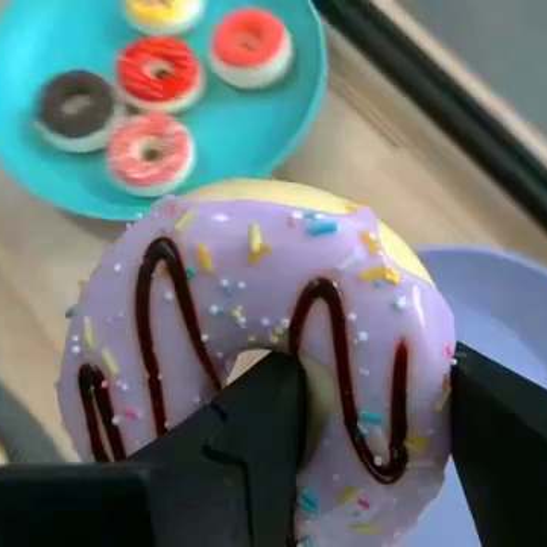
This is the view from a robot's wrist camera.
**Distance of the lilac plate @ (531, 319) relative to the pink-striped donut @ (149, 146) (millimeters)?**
229 millimeters.

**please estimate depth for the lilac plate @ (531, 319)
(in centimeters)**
25.7 centimeters.

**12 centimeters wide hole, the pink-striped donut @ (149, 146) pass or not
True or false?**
True.

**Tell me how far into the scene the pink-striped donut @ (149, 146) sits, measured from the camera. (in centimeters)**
27.7 centimeters.

